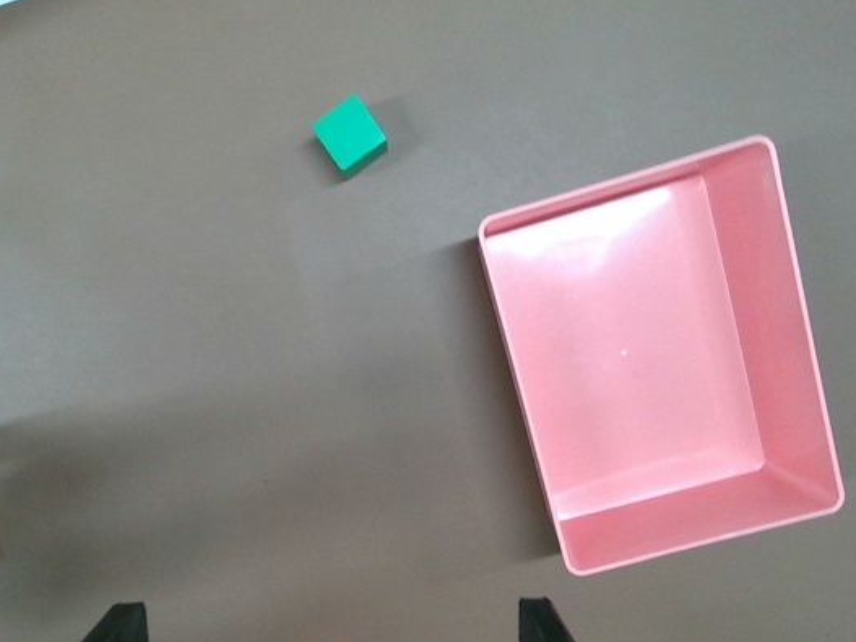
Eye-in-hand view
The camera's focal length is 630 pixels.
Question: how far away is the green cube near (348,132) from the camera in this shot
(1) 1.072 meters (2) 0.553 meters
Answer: 2

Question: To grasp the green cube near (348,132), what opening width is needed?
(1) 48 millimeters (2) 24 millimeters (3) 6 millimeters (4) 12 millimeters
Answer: 1

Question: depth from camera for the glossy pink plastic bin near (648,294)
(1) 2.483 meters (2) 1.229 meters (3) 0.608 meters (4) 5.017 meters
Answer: 3

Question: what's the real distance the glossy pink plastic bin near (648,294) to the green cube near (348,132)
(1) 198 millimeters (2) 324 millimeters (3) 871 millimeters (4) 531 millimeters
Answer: 2

